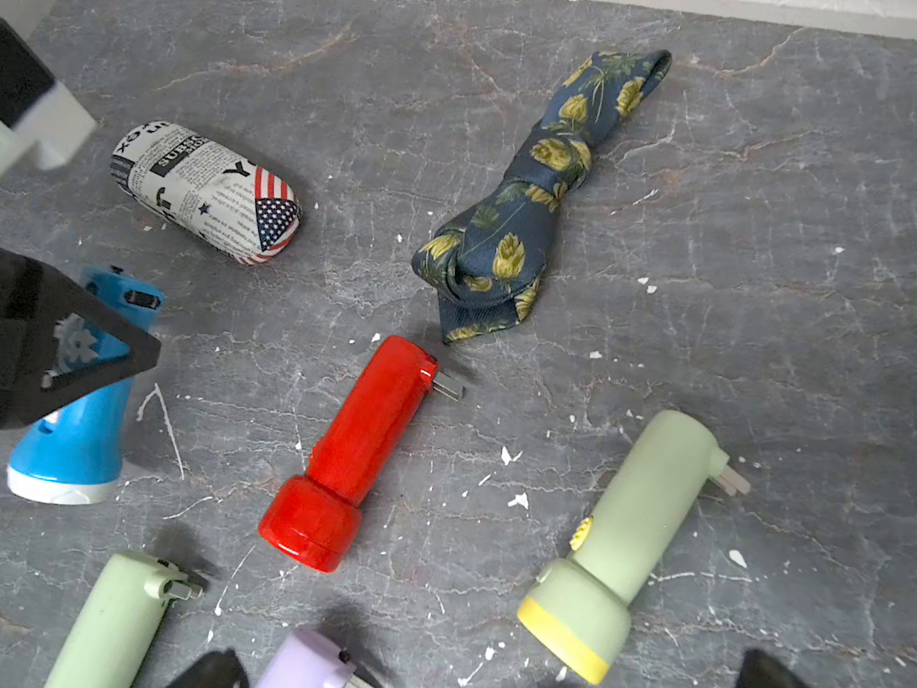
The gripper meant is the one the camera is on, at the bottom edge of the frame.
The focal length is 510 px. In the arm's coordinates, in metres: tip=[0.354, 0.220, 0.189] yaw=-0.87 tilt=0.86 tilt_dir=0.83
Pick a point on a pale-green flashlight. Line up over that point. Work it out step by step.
Pale-green flashlight: at (629, 543)
Going straight down, the gripper lands at: (543, 638)
Gap right in the image ≈ 0.039 m
Gap up in the image ≈ 0.037 m
Image right, in the arm's axes = (cos(yaw), sin(yaw)) = (cos(-0.87), sin(-0.87)) = (0.645, -0.764)
Image up, in the arm's axes = (-sin(yaw), cos(yaw)) = (0.764, 0.645)
Move = gap right × image right + gap up × image up = 0.039 × (0.645, -0.764) + 0.037 × (0.764, 0.645) = (0.053, -0.006) m
Target = tip + move = (0.354, 0.220) + (0.053, -0.006) = (0.407, 0.214) m
Distance to move = √(0.053² + (-0.006)²) = 0.053 m
Lined up already (within 0.02 m)? 0.053 ≥ 0.02, so no
